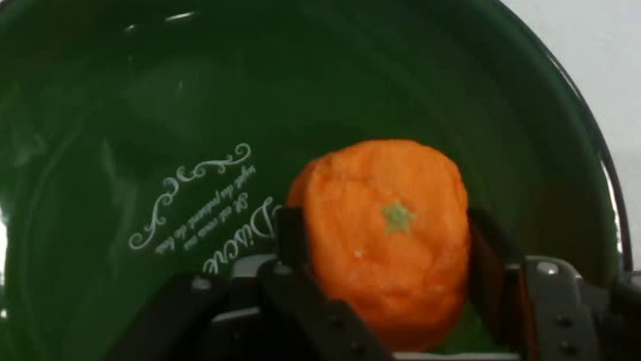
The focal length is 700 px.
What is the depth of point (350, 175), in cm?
17.8
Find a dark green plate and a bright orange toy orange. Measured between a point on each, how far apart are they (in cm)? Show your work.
Dark green plate: pixel (70, 130), depth ≈ 24.7 cm
Bright orange toy orange: pixel (390, 240), depth ≈ 16.5 cm
Difference across the image ≈ 10.0 cm
Depth difference = 24.7 - 16.5 = 8.2 cm
Straight-line distance = sqrt(difference across the image^2 + depth difference^2) = sqrt(10.0^2 + 8.2^2) = 12.9 cm
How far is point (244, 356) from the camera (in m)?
0.134
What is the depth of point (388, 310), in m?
0.158
